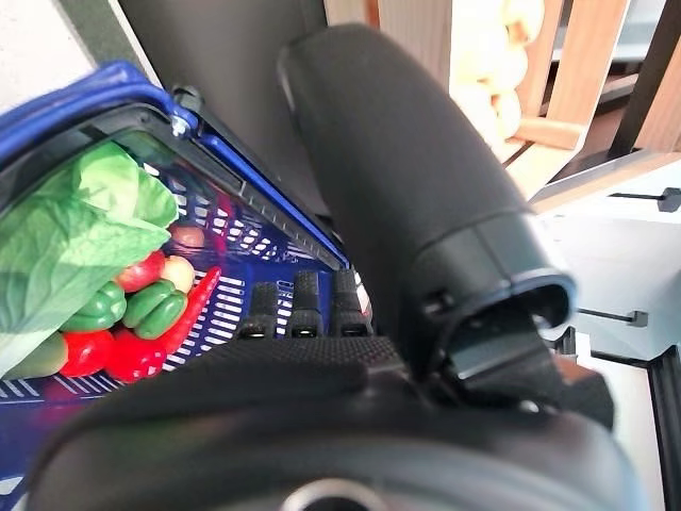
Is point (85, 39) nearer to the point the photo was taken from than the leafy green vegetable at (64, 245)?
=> no
